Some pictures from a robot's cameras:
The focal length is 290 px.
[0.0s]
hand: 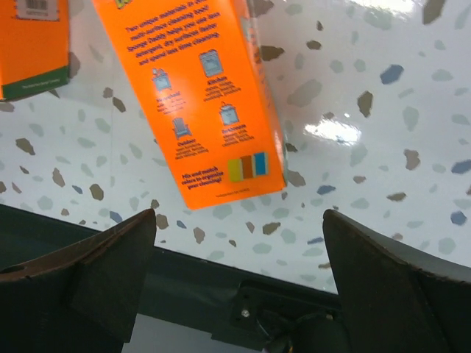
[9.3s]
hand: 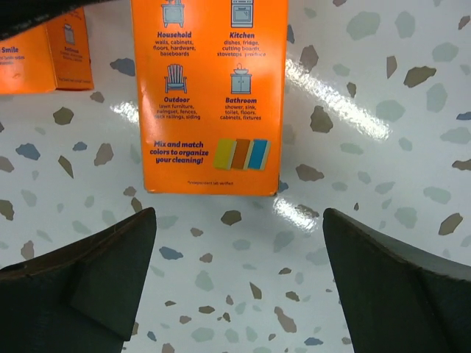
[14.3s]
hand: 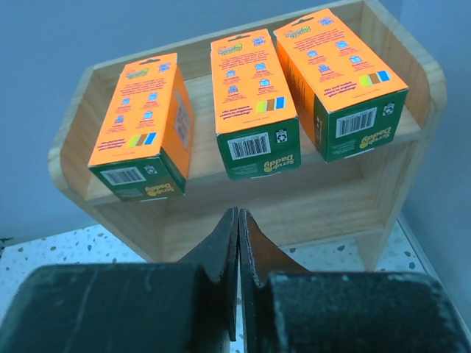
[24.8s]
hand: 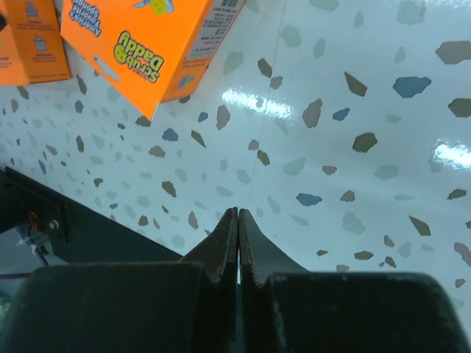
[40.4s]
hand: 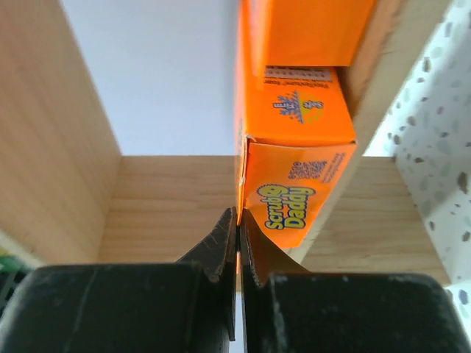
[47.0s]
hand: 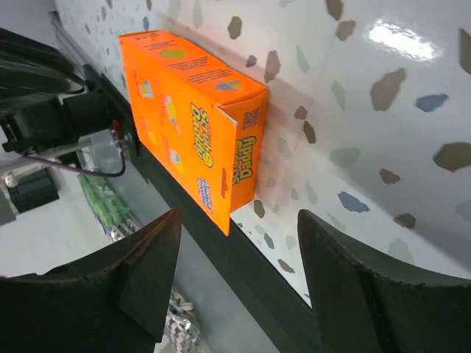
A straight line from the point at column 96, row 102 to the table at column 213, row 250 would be 29.2 cm long.
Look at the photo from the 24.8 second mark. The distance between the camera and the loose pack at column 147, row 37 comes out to 18.4 cm.
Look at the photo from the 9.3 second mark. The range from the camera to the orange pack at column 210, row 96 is 13.5 cm.
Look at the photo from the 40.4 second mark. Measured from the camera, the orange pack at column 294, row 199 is 13.3 cm away.
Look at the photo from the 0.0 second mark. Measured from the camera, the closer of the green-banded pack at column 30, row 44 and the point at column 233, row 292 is the green-banded pack at column 30, row 44.
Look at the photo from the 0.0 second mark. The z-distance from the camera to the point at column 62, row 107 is 25.1 cm.
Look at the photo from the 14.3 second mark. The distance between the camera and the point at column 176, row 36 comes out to 49.8 cm.
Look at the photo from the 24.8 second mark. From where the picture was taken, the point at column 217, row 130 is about 23.9 cm away.
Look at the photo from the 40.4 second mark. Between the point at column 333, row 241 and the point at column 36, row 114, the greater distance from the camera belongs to the point at column 333, row 241.
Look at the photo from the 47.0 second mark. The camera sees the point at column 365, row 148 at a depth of 14.7 cm.
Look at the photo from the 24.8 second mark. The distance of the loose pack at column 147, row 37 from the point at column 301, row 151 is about 12.9 cm.
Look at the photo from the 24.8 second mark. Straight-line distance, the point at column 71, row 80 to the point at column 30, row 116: 10.7 cm.
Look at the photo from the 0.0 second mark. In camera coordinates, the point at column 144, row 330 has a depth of 38.0 cm.
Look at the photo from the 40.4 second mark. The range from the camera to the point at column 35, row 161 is 22.1 cm.
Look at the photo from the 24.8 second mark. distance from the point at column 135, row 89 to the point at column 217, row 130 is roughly 7.0 cm
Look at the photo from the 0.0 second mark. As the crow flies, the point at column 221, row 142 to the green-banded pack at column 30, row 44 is 14.4 cm.
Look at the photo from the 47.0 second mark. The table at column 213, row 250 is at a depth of 36.5 cm.
